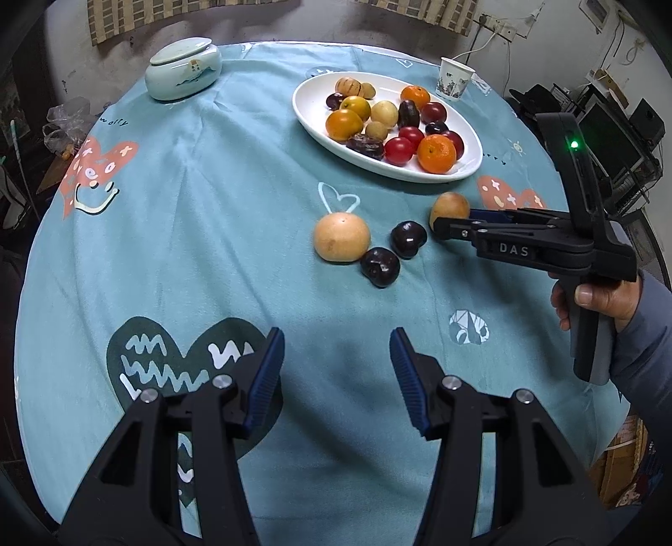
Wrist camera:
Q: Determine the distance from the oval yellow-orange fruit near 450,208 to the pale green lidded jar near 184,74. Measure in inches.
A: My estimate is 15.9 in.
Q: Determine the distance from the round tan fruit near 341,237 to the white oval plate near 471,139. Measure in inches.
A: My estimate is 10.4 in.
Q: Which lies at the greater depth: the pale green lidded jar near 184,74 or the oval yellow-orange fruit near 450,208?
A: The pale green lidded jar, it's more distant.
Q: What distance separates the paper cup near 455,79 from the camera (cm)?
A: It's roughly 35.7 cm from the lens.
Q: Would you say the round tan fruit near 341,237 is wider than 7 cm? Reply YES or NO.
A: NO
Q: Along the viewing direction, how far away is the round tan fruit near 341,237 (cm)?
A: Its depth is about 19.0 cm.
